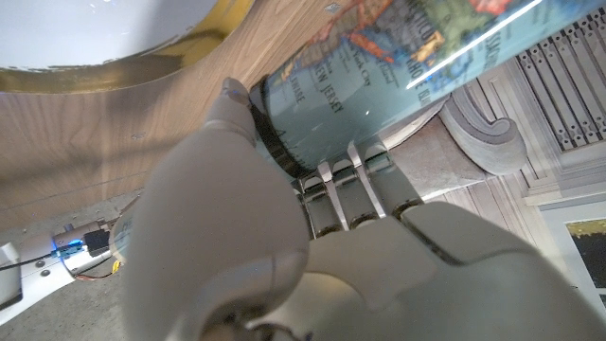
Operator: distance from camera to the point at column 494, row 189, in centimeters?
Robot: Its depth is about 44.2 centimeters.
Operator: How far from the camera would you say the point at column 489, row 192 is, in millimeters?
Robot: About 451 millimeters from the camera.
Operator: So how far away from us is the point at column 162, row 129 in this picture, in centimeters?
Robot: I'd estimate 38.1 centimeters.
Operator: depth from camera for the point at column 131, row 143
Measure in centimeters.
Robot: Around 38.1 centimeters.
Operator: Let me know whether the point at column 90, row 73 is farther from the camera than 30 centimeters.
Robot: Nope.
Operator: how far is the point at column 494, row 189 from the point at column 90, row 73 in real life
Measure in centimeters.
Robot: Roughly 65.9 centimeters.
